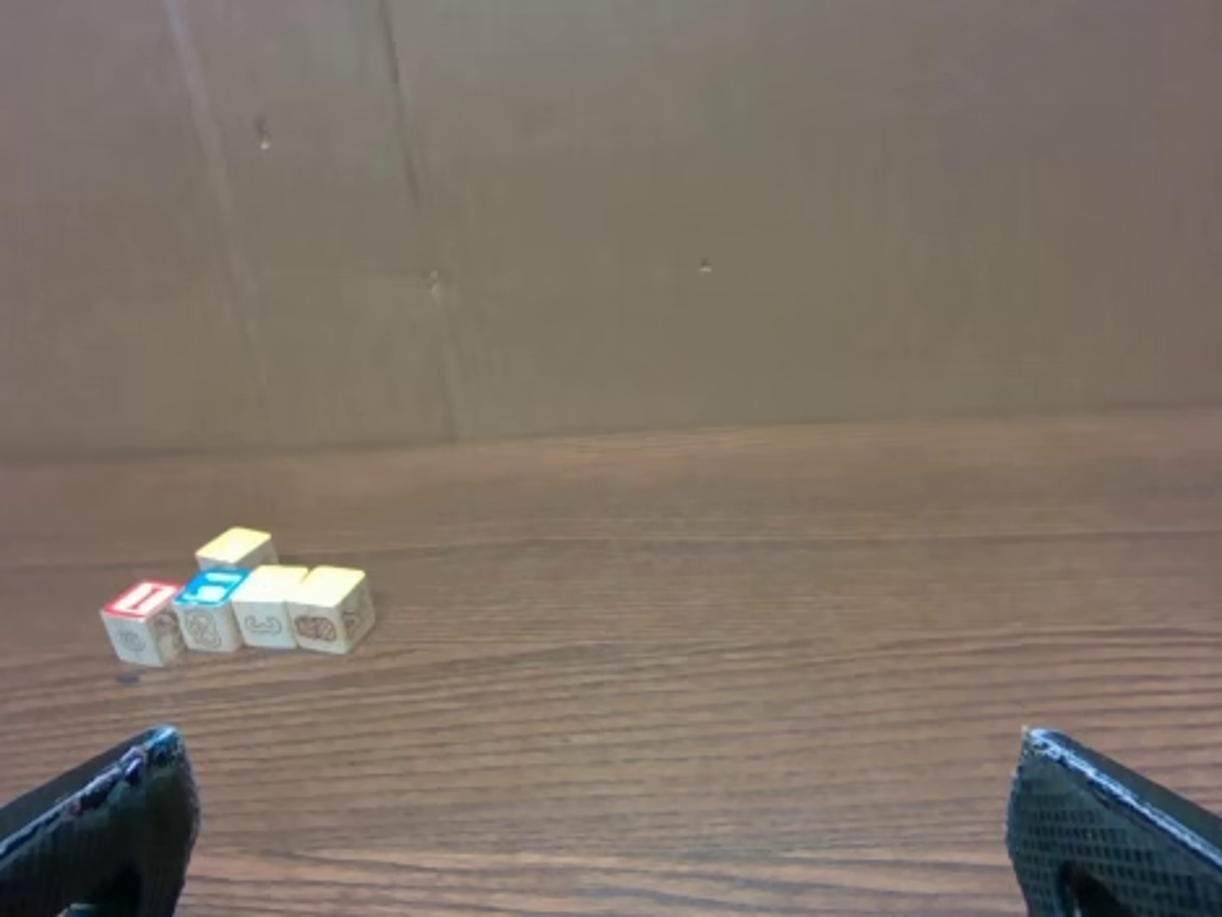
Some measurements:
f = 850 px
Would the whitish block at (139, 616) have to shift to the right or to the left to be centred horizontally in the shot?
A. left B. right
-> B
Is the 0.062 m finger gap too small to fit the whitish block at (139, 616)?
A. No B. Yes
-> A
Please state how far the pale yellow block at (243, 548) has to travel left/right, up/down and forward/back, in directions relative to the camera, to get to the whitish block at (139, 616).
A. 0.030 m to the right, 0.028 m down, 0.051 m back B. 0.030 m to the left, 0.028 m up, 0.051 m back C. 0.030 m to the right, 0.028 m up, 0.051 m back D. 0.030 m to the left, 0.028 m down, 0.051 m back
-> D
